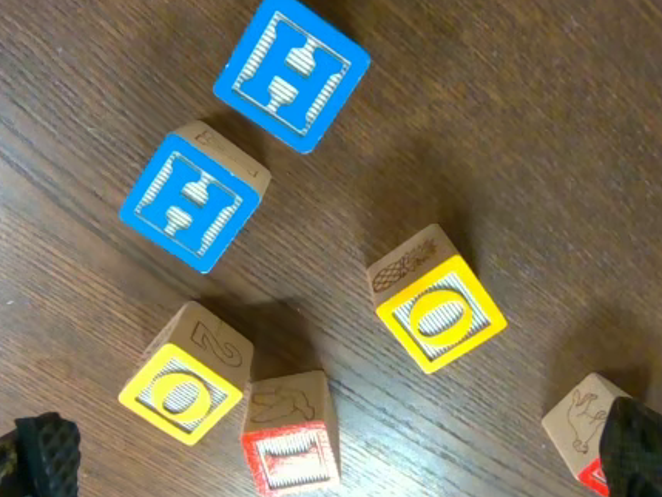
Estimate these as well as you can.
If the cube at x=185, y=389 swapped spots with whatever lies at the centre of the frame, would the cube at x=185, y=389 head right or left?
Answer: right
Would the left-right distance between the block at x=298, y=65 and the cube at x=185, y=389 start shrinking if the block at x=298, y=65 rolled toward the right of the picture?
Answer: no
